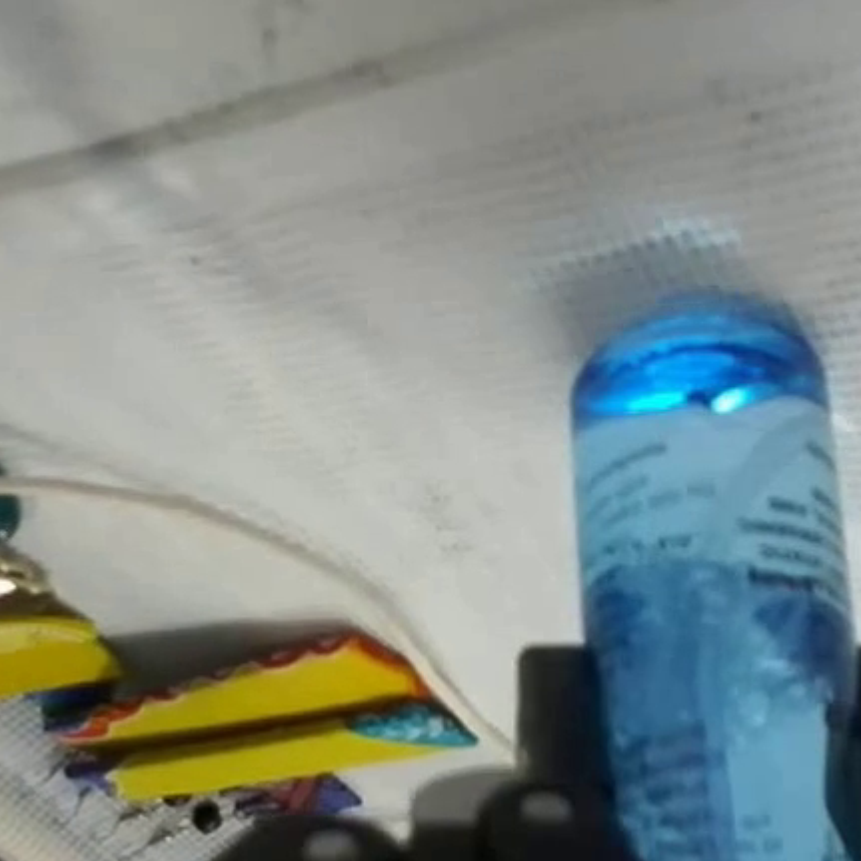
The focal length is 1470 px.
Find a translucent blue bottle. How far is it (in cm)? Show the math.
Position in the image: (708, 494)
Endpoints: (598, 700), (857, 664)
Apparent size = √((857 − 598)² + (700 − 664)²) = 261 px
Real size ≈ 2.7 cm
Distance = focal length × real size / apparent size = 1470 × 2.7 / 261 = 15.2 cm
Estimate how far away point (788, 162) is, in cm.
14.9
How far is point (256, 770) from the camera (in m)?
0.315
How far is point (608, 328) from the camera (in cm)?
17.9
